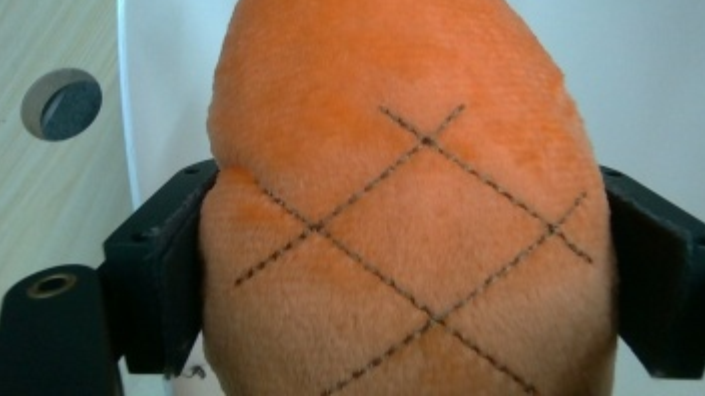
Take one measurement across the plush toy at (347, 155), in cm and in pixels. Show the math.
Physical size ≈ 6.4 cm
Endpoints: (215, 155), (591, 155)
Size in pixels = 591 - 215 = 376 px
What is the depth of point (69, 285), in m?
0.06
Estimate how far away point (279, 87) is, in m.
0.07
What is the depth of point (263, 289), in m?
0.07
